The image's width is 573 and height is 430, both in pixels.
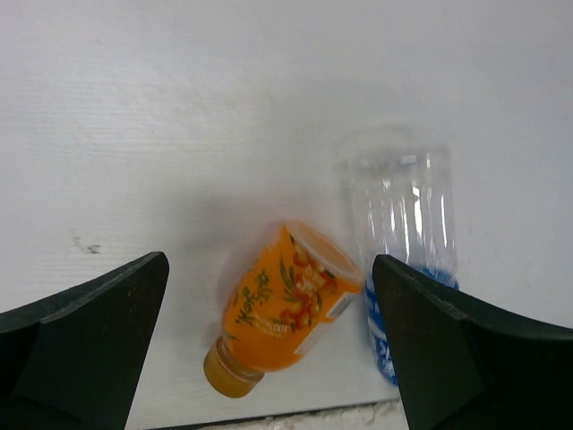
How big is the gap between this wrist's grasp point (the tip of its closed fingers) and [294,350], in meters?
0.079

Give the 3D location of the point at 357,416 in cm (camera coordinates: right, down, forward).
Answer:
(6.3, 16.4, 29.2)

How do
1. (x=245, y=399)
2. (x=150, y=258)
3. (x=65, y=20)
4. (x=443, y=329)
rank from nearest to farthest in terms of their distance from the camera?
(x=443, y=329), (x=150, y=258), (x=65, y=20), (x=245, y=399)

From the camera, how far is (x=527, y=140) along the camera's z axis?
28.8 centimetres

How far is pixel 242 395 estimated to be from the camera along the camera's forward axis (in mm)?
227

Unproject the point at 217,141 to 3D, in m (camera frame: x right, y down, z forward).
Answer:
(-0.044, -0.053, 0.234)

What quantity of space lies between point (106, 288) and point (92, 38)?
180 mm

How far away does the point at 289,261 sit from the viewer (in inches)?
7.52

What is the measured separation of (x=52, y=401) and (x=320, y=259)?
13.7 cm

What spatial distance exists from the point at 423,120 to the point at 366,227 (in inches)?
3.63

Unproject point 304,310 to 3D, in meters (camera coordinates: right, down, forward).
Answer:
(0.012, 0.049, 0.192)

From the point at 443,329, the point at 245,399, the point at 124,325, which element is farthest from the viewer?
the point at 245,399

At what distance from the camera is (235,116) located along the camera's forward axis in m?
0.234

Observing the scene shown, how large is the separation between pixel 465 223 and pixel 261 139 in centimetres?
18.0

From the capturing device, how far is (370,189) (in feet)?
0.863

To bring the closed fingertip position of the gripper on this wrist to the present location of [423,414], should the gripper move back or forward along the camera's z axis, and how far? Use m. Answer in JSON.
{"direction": "back", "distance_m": 0.053}

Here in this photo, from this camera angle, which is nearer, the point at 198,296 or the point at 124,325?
the point at 124,325

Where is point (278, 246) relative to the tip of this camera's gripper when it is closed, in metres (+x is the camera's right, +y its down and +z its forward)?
(0.003, -0.002, 0.049)

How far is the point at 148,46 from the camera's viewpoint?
21.7 centimetres

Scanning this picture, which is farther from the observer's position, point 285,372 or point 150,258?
point 285,372

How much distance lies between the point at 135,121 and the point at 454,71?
0.234 metres

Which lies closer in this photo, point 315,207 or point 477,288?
point 315,207

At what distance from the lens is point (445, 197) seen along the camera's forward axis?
0.278 meters

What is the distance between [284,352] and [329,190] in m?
0.117

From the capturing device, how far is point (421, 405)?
0.098 meters

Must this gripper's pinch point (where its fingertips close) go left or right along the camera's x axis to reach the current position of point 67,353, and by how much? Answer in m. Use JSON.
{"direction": "left", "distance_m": 0.047}

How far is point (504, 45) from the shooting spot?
27.0cm
